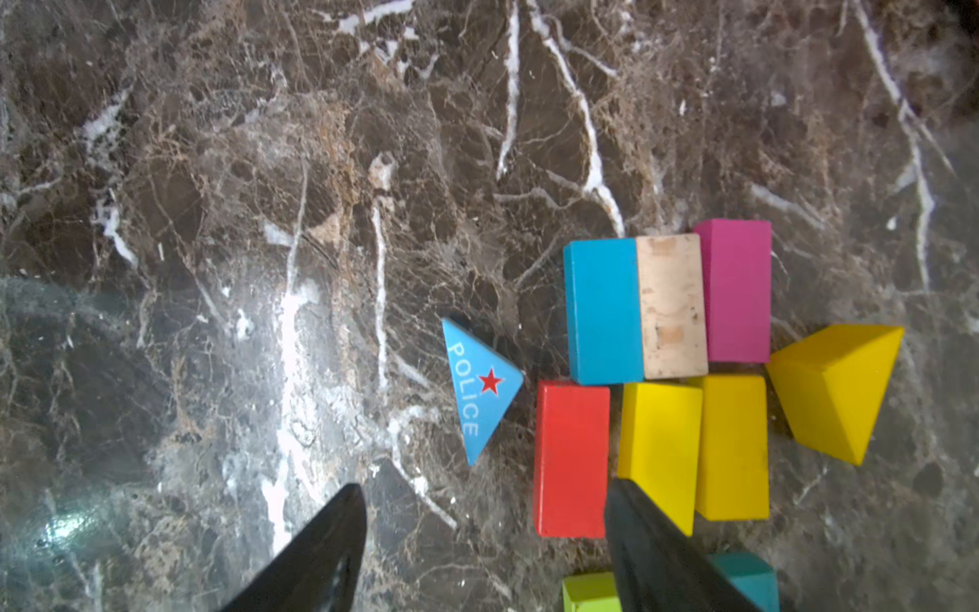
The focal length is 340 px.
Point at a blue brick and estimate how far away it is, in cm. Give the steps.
Location: (599, 262)
Opposite edges: (567, 314), (639, 310)
Size in the image = sqrt((639 - 567)^2 + (314 - 310)^2) = 72 px
True size ≈ 3.2 cm
Depth = focal length * true size / size in the image = 340 * 3.2 / 72 = 15.1 cm
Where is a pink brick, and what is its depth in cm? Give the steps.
Location: (736, 243)
Opposite edges: (704, 291), (770, 291)
Size in the image = 770 - 704 = 66 px
True size ≈ 3.0 cm
Depth = focal length * true size / size in the image = 340 * 3.0 / 66 = 15.5 cm
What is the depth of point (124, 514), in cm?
15.3
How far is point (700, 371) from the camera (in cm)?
15.4
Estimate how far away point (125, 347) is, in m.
0.16
